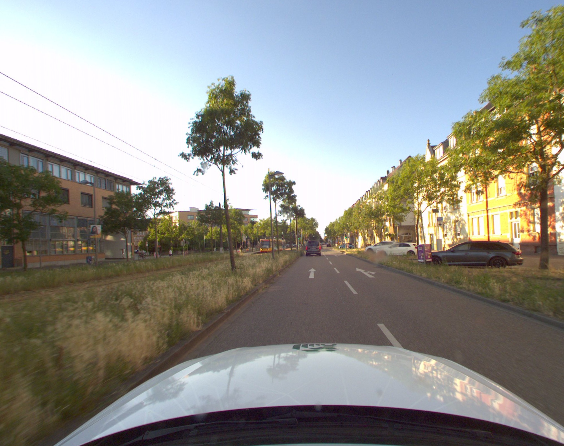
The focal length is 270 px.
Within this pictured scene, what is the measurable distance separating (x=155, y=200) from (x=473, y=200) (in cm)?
3197

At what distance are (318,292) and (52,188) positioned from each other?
92.8ft

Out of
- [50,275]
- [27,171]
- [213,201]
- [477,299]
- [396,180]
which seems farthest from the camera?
[213,201]

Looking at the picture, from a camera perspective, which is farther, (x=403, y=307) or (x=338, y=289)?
(x=338, y=289)

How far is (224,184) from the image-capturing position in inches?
447

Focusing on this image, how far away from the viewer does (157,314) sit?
4.58 metres

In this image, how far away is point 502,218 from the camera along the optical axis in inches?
900

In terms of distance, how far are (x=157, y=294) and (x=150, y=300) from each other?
26 cm

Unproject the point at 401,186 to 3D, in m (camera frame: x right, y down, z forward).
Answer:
(9.92, -2.92, 21.36)

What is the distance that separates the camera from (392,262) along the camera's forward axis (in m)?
15.6

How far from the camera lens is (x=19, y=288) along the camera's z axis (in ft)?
39.4

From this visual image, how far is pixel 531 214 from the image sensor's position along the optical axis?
19635mm

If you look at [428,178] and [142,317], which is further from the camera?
[428,178]

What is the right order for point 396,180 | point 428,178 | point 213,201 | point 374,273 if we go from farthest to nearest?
point 213,201 > point 396,180 > point 428,178 > point 374,273

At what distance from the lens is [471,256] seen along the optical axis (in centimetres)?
1240

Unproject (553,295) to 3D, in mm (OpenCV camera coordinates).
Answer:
(5340, 1396, 4641)

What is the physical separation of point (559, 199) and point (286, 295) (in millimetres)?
21864

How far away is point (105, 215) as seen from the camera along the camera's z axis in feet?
124

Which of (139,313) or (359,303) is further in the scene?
(359,303)

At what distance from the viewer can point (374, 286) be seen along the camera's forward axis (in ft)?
29.4

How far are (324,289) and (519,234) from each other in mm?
22782

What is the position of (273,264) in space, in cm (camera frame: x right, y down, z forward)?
(-35, 223, 1441)

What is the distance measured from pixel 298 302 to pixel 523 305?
16.6ft
